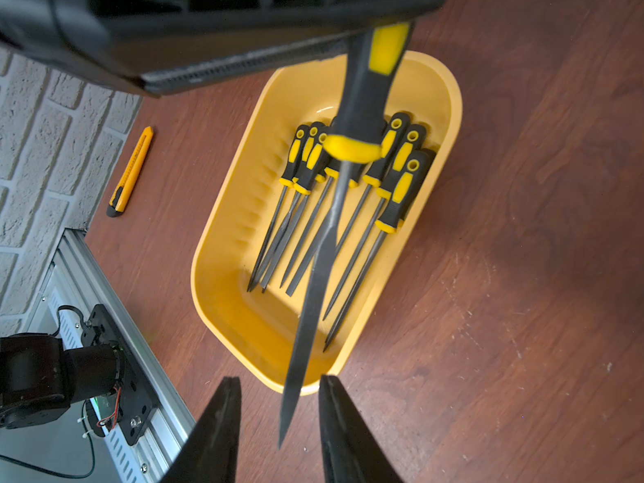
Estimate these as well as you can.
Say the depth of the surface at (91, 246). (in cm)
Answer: approximately 45.1 cm
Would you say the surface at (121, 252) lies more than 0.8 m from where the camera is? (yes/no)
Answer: no
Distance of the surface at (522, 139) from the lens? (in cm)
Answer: approximately 22.3 cm
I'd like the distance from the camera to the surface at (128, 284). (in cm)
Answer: approximately 39.1 cm
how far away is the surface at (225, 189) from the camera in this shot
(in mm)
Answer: approximately 248 mm
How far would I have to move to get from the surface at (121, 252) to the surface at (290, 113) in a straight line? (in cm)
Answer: approximately 35.3 cm
